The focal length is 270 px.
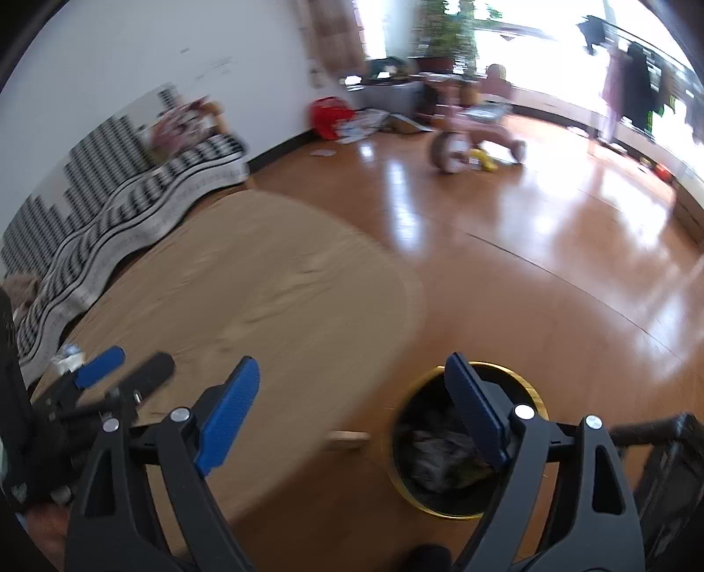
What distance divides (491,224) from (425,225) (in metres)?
0.275

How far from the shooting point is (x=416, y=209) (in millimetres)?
1096

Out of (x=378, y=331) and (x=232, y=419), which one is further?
(x=378, y=331)

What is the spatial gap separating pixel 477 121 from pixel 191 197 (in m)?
1.387

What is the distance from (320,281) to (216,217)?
1.029 ft

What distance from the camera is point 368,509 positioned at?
443 mm

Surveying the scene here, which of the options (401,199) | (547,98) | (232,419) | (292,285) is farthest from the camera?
(547,98)

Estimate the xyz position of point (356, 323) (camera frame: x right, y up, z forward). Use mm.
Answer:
(3, -33, 252)

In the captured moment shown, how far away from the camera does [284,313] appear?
277 millimetres

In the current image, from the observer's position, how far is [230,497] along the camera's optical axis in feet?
0.515

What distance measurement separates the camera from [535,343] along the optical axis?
609 mm

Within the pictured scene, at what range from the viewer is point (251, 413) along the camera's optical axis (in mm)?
209

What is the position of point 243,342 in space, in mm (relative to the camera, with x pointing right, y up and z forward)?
(-115, -57, 262)

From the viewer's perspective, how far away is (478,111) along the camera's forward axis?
1.123 meters

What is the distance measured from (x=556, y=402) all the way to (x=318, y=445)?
0.641 metres

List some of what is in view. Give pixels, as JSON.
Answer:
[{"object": "bin", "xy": [467, 445]}]

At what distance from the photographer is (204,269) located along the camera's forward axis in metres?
0.363

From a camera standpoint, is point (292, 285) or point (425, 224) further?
point (425, 224)
